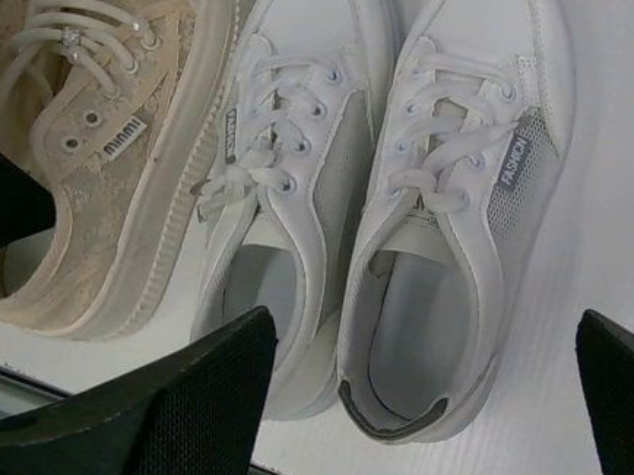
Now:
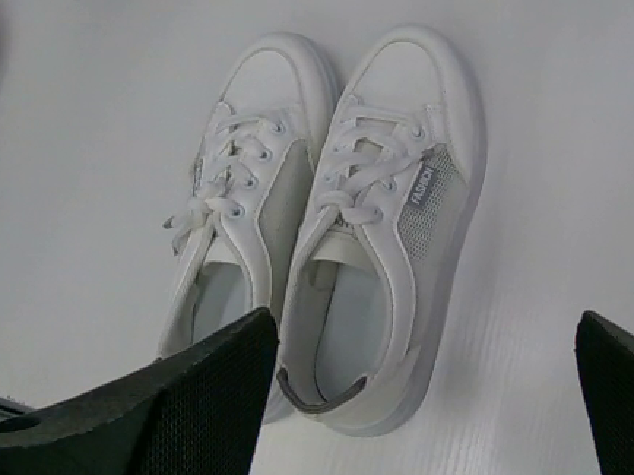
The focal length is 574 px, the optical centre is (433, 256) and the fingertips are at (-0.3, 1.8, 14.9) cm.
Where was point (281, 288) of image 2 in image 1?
[336, 279]
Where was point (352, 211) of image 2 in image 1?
[437, 197]
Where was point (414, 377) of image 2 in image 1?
[487, 385]
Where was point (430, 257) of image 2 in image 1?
[516, 249]
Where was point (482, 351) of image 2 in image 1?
[552, 350]
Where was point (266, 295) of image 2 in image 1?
[320, 289]
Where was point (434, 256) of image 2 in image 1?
[520, 246]
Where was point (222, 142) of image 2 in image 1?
[263, 90]
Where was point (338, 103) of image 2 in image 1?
[403, 43]
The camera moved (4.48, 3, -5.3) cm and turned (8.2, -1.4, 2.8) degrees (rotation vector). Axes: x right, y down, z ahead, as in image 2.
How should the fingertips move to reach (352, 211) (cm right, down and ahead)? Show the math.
Same point in image 1: (437, 197)
Lens distortion: small
Corrected for the turn = (437, 197) rotated by (-8.2, 1.4, -2.8) degrees = (450, 279)
Parallax in x = 450 − 352 = 98 px
Pixels from centre = 450 − 433 = 17 px
Depth = (focal length × move right − pixels from centre × move ahead) / parallax = (574 × 4.48 − 17 × (-5.3)) / 98 = (2571.52 − (-90.1)) / 98 = 2661.62 / 98 = 27.2 cm
Right of the camera = (x − centre x) × depth / focal length = (352 − 433) × 27.2 / 574 = -3.8 cm
Down from the camera = (y − centre y) × depth / focal length = (211 − 256) × 27.2 / 574 = -2.1 cm
From the fingertips = (right, down, depth) − fingertips = (-3.8, -2.1, 27.2) − (-0.3, 1.8, 14.9) = (-3.5, -3.9, 12.3) cm
Between the fingers? no
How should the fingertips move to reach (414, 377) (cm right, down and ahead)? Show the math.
Same point in image 1: (487, 385)
Lens distortion: small
Corrected for the turn = (487, 385) rotated by (-8.2, 1.4, -2.8) degrees = (512, 472)
Parallax in x = 512 − 414 = 98 px
Pixels from centre = 512 − 433 = 79 px
Depth = (focal length × move right − pixels from centre × move ahead) / parallax = (574 × 4.48 − 79 × (-5.3)) / 98 = (2571.52 − (-418.7)) / 98 = 2990.22 / 98 = 30.5 cm
Right of the camera = (x − centre x) × depth / focal length = (414 − 433) × 30.5 / 574 = -1.0 cm
Down from the camera = (y − centre y) × depth / focal length = (377 − 256) × 30.5 / 574 = 6.4 cm
From the fingertips = (right, down, depth) − fingertips = (-1.0, 6.4, 30.5) − (-0.3, 1.8, 14.9) = (-0.7, 4.6, 15.6) cm
Between the fingers? no
